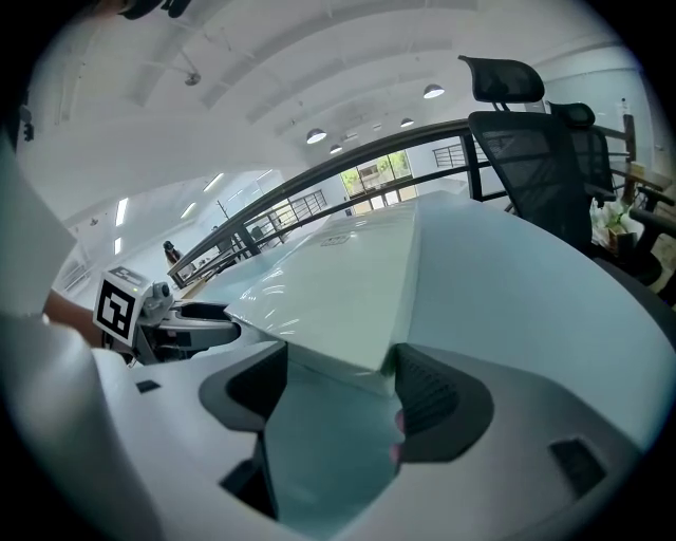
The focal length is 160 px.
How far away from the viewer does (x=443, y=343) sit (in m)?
0.118

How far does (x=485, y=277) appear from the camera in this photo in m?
0.149

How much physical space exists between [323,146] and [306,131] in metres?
0.951

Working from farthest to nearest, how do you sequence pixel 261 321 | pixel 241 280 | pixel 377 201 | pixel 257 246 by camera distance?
1. pixel 377 201
2. pixel 257 246
3. pixel 241 280
4. pixel 261 321

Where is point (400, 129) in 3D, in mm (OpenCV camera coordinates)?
(2508, -5436, 4895)

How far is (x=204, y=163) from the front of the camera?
2.088 metres

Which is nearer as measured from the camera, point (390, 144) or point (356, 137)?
point (390, 144)

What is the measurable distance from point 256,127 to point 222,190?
2.713m

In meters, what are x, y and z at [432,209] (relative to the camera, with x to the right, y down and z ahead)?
(0.260, -0.155, 0.384)

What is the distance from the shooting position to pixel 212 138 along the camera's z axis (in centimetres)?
220.2

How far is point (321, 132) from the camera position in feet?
9.947

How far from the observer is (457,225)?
26.9 centimetres

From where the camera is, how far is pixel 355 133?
196.93 inches

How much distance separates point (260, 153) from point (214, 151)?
1.545 meters

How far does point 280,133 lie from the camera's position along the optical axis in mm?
4230

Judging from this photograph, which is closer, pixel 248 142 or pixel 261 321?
pixel 261 321

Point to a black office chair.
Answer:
(529, 116)

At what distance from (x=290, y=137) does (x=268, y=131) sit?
1.096m
